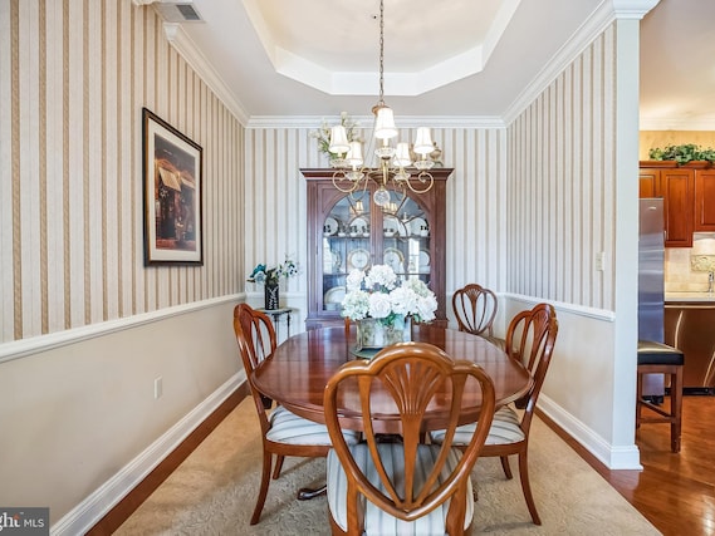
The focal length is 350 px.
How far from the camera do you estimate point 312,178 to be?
10.6ft

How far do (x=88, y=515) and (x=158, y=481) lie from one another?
0.36 meters

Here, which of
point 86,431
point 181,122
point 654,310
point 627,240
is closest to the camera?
point 86,431

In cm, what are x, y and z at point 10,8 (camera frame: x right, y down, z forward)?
(-119, -90, 125)

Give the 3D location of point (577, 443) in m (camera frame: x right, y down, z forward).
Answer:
(1.40, 1.12, 2.23)

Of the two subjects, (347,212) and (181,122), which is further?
(347,212)

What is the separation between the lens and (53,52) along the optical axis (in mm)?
1410

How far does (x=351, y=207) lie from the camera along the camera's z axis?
3346mm

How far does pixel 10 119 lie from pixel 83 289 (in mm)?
682

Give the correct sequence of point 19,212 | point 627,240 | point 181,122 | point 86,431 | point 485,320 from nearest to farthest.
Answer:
point 19,212 < point 86,431 < point 627,240 < point 181,122 < point 485,320

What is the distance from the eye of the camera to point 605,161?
2.06 metres

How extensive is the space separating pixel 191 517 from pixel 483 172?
11.7ft

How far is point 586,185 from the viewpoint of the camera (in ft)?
7.37

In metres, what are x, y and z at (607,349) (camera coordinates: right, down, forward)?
(1.46, 0.48, 2.04)

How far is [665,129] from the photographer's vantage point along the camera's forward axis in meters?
3.69

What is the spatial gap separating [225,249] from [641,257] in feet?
11.4

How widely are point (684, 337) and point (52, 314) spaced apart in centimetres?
436

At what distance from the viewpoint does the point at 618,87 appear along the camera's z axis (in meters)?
1.95

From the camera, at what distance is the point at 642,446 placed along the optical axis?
2.21 meters

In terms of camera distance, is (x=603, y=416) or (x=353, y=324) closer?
(x=603, y=416)

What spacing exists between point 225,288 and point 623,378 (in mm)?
2955

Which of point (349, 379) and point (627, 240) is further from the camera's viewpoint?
point (627, 240)

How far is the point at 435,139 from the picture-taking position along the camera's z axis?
3.65 meters
